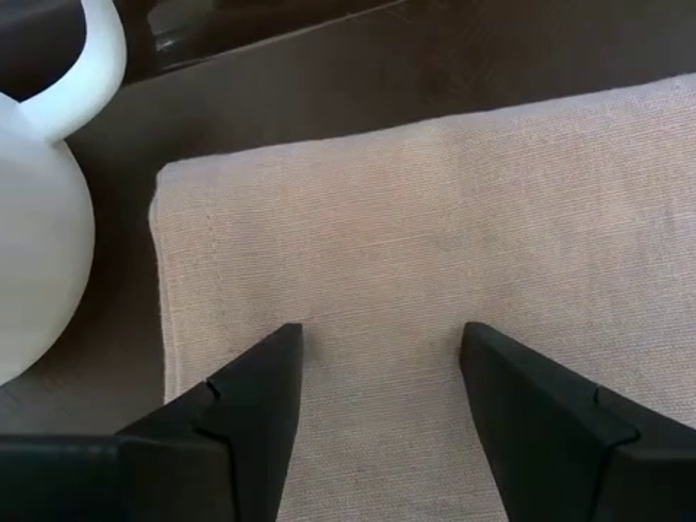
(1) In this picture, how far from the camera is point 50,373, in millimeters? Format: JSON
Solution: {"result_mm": 122}
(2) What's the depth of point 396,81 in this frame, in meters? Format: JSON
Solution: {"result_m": 0.12}
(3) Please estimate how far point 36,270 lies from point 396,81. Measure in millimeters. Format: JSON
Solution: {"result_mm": 98}
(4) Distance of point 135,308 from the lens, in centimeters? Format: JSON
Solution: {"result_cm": 12}
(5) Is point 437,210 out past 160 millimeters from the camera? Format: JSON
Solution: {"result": false}
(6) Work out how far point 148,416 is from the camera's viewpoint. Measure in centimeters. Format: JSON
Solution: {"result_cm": 6}
